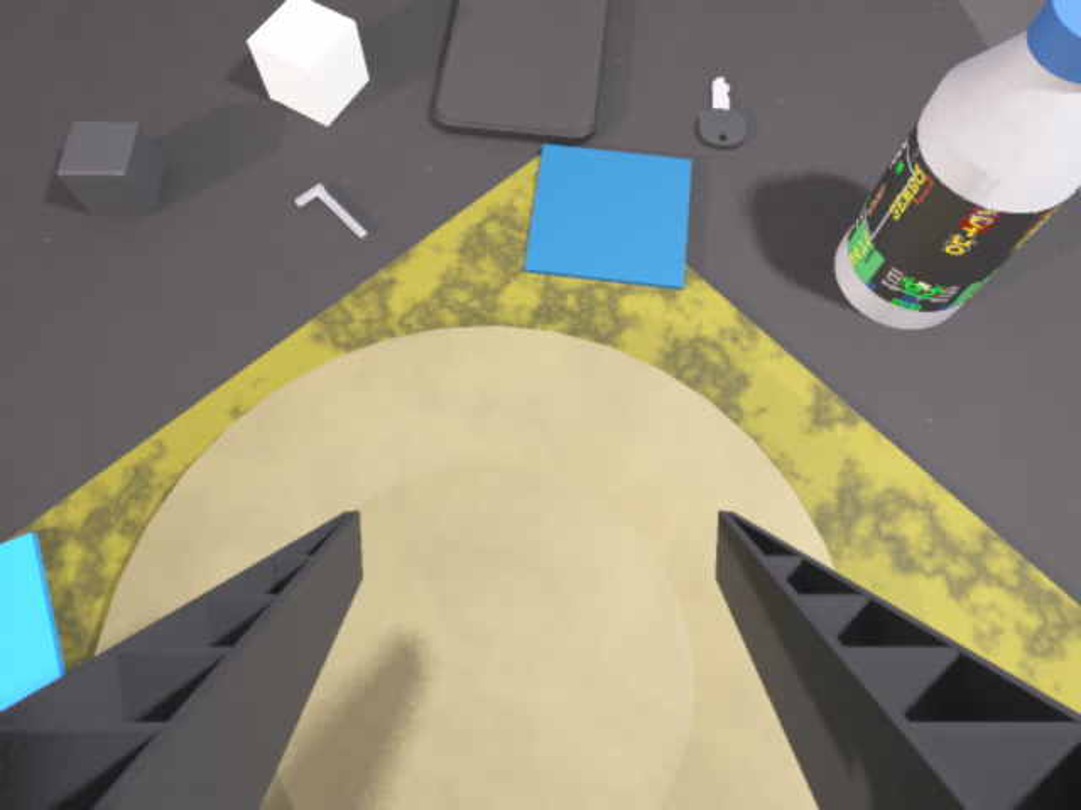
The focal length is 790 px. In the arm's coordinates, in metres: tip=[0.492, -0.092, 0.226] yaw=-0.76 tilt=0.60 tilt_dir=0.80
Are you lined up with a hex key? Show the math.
Hex key: pixel (333, 206)
Going straight down, the gripper lands at: (535, 630)
Error right in the picture ~ -0.092 m
Error up in the picture ~ 0.183 m
Picture right, in the arm's axes = (cos(yaw), sin(yaw)) = (cos(-0.76), sin(-0.76)) = (0.725, -0.689)
Picture up, in the arm's axes = (-sin(yaw), cos(yaw)) = (0.689, 0.725)
Move = error right * picture right + error up * picture up = -0.092 * (0.725, -0.689) + 0.183 * (0.689, 0.725) = (0.059, 0.196) m
Goal = tip + move = (0.492, -0.092) + (0.059, 0.196) = (0.551, 0.104) m
Length of the move = sqrt(0.059**2 + 0.196**2) = 0.205 m
Lined up (within 0.02 m)? 0.205 >= 0.02, so no
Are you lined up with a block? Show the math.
Block: pixel (309, 59)
Going straight down, the gripper lands at: (535, 630)
Error right in the picture ~ -0.101 m
Error up in the picture ~ 0.240 m
Picture right, in the arm's axes = (cos(yaw), sin(yaw)) = (cos(-0.76), sin(-0.76)) = (0.725, -0.689)
Picture up, in the arm's axes = (-sin(yaw), cos(yaw)) = (0.689, 0.725)
Move = error right * picture right + error up * picture up = -0.101 * (0.725, -0.689) + 0.240 * (0.689, 0.725) = (0.092, 0.244) m
Goal = tip + move = (0.492, -0.092) + (0.092, 0.244) = (0.584, 0.152) m
Length of the move = sqrt(0.092**2 + 0.244**2) = 0.261 m
Lined up (within 0.02 m)? 0.261 >= 0.02, so no
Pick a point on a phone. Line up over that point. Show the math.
Phone: pixel (524, 70)
Going straight down, the gripper lands at: (535, 630)
Error right in the picture ~ -0.007 m
Error up in the picture ~ 0.261 m
Picture right, in the arm's axes = (cos(yaw), sin(yaw)) = (cos(-0.76), sin(-0.76)) = (0.725, -0.689)
Picture up, in the arm's axes = (-sin(yaw), cos(yaw)) = (0.689, 0.725)
Move = error right * picture right + error up * picture up = -0.007 * (0.725, -0.689) + 0.261 * (0.689, 0.725) = (0.175, 0.194) m
Goal = tip + move = (0.492, -0.092) + (0.175, 0.194) = (0.667, 0.102) m
Length of the move = sqrt(0.175**2 + 0.194**2) = 0.261 m
Lined up before the move (within 0.02 m)? 0.261 >= 0.02, so no
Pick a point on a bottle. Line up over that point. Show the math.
Bottle: pixel (972, 176)
Going straight down, the gripper lands at: (535, 630)
Error right in the picture ~ 0.141 m
Error up in the picture ~ 0.134 m
Picture right, in the arm's axes = (cos(yaw), sin(yaw)) = (cos(-0.76), sin(-0.76)) = (0.725, -0.689)
Picture up, in the arm's axes = (-sin(yaw), cos(yaw)) = (0.689, 0.725)
Move = error right * picture right + error up * picture up = 0.141 * (0.725, -0.689) + 0.134 * (0.689, 0.725) = (0.195, 0.000) m
Goal = tip + move = (0.492, -0.092) + (0.195, 0.000) = (0.687, -0.092) m
Length of the move = sqrt(0.195**2 + 0.000**2) = 0.195 m
Lined up before the move (within 0.02 m)? 0.195 >= 0.02, so no
